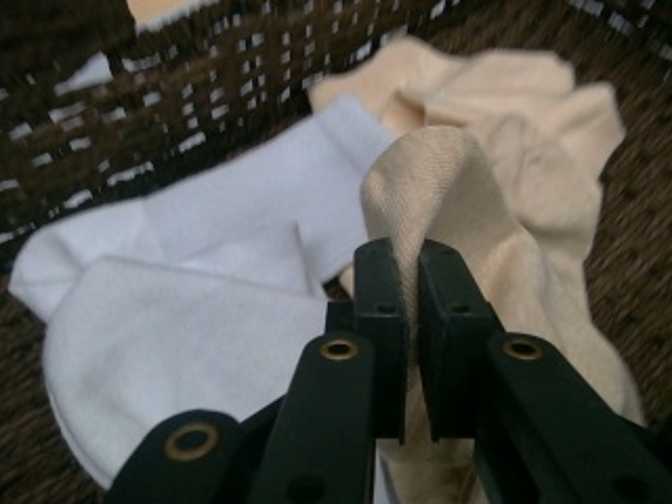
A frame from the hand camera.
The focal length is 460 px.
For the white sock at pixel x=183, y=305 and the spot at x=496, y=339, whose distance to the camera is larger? The white sock at pixel x=183, y=305.
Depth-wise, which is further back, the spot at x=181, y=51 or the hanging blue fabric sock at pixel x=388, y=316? I can't spot any hanging blue fabric sock.
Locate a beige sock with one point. x=456, y=190
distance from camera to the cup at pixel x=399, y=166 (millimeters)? I can't find the cup in this picture.
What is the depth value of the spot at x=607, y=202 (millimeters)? Around 194 millimetres.
